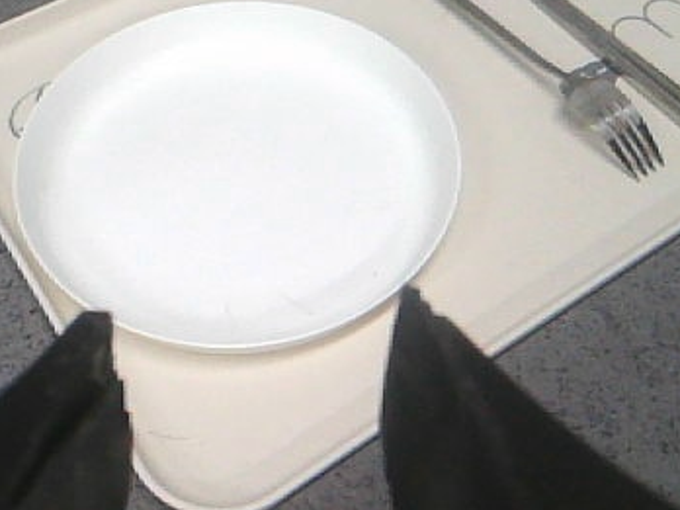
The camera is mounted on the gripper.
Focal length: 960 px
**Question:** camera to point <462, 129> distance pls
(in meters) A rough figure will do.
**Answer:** 0.42 meters

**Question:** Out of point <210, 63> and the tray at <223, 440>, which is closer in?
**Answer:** The tray at <223, 440>

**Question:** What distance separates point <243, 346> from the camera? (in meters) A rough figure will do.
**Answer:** 0.34 meters

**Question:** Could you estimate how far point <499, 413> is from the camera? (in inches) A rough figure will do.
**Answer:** 4 inches

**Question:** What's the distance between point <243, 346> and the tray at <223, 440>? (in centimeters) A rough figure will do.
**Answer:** 3 centimeters

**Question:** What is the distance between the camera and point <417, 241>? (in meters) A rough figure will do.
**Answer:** 0.38 meters

